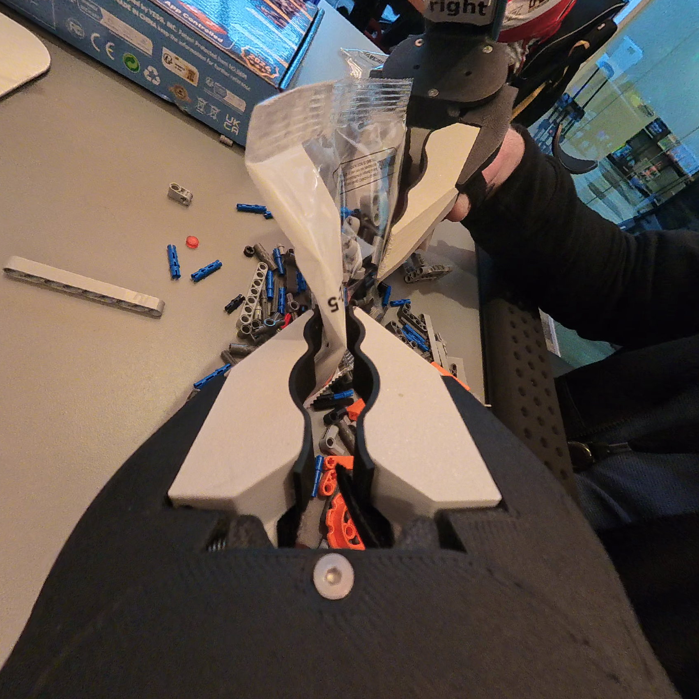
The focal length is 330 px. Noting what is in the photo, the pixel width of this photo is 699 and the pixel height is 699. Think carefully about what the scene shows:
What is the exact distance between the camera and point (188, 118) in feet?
0.89

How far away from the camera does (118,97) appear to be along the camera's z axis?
0.784ft

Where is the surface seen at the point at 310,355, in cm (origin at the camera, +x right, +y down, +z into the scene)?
(-1.2, 0.2, 10.0)

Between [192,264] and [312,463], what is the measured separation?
0.610ft

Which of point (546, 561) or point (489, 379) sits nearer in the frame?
point (546, 561)

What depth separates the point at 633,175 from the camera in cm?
396.5

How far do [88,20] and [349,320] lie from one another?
302 millimetres

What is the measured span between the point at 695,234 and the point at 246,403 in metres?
0.47

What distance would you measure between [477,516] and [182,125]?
33.5cm

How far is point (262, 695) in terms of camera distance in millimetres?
39

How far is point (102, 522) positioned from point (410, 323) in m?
0.28

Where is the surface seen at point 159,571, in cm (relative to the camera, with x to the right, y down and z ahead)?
(-3.1, 3.6, 5.2)

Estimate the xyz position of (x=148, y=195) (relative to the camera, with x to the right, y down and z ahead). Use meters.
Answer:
(-0.139, -0.106, 0.220)

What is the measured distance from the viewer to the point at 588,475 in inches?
13.38

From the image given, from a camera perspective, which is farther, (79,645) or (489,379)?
(489,379)

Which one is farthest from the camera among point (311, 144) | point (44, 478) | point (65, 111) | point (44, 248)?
point (65, 111)

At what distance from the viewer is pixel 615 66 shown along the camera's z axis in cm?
296.6

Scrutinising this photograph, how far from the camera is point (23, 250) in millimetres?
166

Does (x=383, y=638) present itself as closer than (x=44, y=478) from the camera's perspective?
Yes

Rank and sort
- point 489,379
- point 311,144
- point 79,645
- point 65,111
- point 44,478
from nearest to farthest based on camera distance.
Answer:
point 79,645 < point 311,144 < point 44,478 < point 65,111 < point 489,379

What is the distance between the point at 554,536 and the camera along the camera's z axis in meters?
0.06

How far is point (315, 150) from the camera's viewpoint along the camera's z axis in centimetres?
9.4

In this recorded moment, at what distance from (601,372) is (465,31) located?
1.115ft
